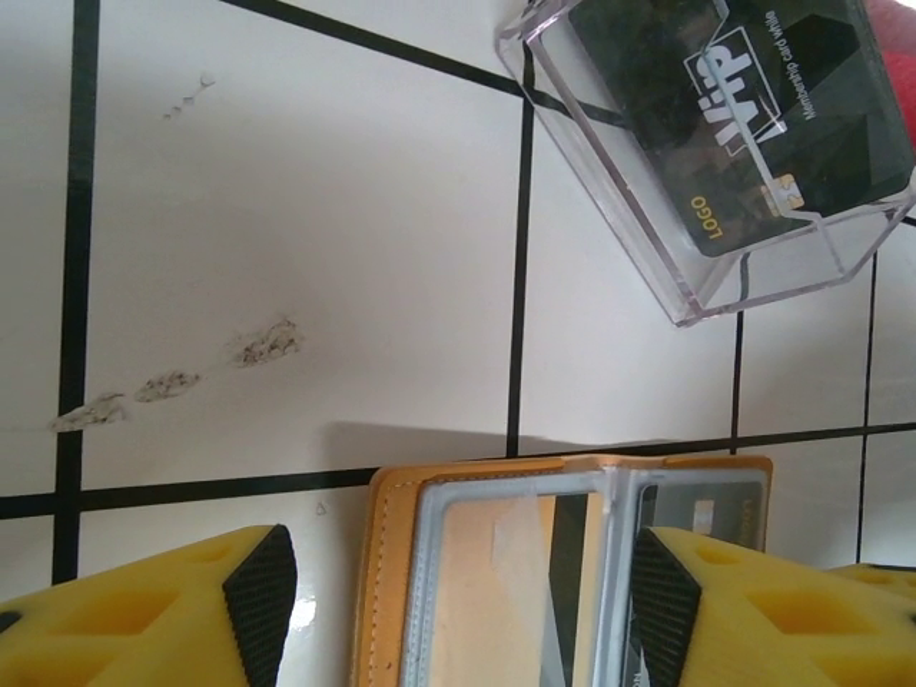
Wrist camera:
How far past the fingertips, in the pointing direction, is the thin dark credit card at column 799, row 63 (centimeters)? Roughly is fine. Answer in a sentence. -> The fingertips would come level with the thin dark credit card at column 799, row 63 after a forward move of 8 centimeters.
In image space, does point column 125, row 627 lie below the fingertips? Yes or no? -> Yes.
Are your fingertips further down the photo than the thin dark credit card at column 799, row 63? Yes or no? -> Yes.
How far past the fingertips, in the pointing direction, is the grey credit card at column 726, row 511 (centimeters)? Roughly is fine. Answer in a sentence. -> The fingertips would come level with the grey credit card at column 726, row 511 after a forward move of 7 centimeters.
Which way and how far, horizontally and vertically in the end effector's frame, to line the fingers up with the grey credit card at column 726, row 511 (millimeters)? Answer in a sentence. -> To center the grey credit card at column 726, row 511 on the tool axis, the gripper moves 86 millimeters right and 57 millimeters down.
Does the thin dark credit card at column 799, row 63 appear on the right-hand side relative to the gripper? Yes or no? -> Yes
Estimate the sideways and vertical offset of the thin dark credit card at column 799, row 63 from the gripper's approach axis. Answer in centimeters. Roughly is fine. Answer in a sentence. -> The alignment correction needed for the thin dark credit card at column 799, row 63 in the tool frame is 8 centimeters right and 7 centimeters up.
